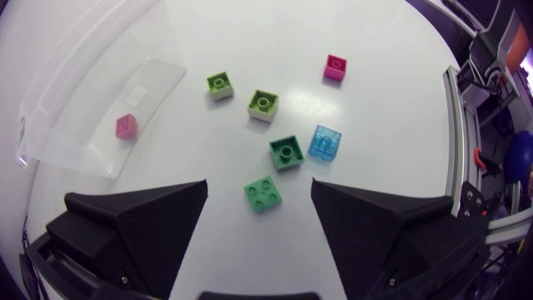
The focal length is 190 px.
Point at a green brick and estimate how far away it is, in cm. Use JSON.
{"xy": [262, 193], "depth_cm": 19.3}
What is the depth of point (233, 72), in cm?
28.8
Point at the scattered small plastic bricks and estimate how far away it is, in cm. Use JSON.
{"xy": [284, 153], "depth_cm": 21.7}
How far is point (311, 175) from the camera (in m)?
0.215
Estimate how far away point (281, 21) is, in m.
0.338
